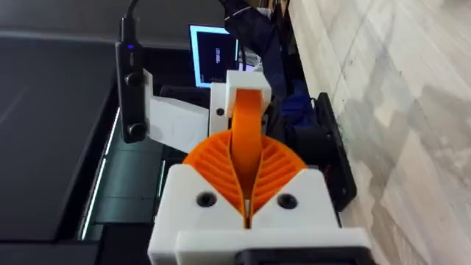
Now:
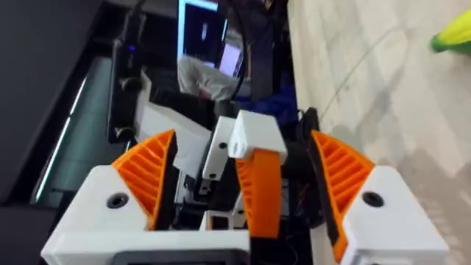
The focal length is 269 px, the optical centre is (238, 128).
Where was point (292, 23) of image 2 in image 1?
[294, 23]
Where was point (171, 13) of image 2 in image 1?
[185, 45]
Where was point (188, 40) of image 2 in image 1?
[204, 65]
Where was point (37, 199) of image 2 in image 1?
[81, 236]
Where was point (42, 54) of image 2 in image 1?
[75, 100]
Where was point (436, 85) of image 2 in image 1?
[430, 25]
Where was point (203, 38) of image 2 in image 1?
[217, 61]
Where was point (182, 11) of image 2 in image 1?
[195, 39]
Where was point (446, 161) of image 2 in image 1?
[452, 95]
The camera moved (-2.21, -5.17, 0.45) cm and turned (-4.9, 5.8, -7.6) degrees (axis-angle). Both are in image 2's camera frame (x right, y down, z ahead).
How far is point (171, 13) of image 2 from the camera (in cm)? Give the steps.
In image 1: (185, 45)
Lens distortion: small
Corrected for the turn = (185, 45) rotated by (4.9, -5.8, 7.6) degrees = (168, 8)
Parallax in y = 8 − 13 = -5 px, too small to triangulate
Estimated depth ≈ 334.4 cm
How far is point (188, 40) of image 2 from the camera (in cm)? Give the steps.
In image 1: (204, 65)
Lens distortion: small
Corrected for the turn = (204, 65) rotated by (4.9, -5.8, 7.6) degrees = (185, 33)
Parallax in y = 33 − 40 = -7 px, too small to triangulate
Estimated depth ≈ 194.7 cm
